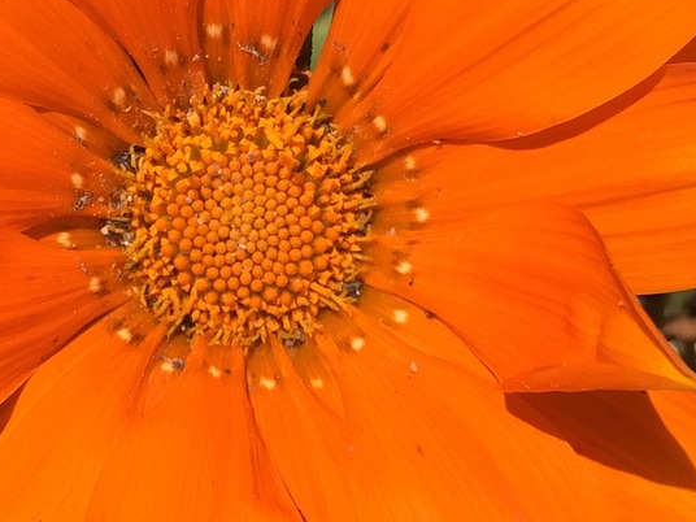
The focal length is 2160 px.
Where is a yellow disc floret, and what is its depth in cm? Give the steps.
Position in the image: (242, 220)
Edge pixels: (229, 342), (259, 92)
Span in pixels = √((259 − 229)² + (342 − 92)²) = 252 px
Physical span ≈ 1.6 cm
Distance from the camera = focal length × physical span / span in pixels = 2160 × 1.6 / 252 = 13.7 cm
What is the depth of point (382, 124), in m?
0.132
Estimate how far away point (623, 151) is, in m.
0.117
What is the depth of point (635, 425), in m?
0.118
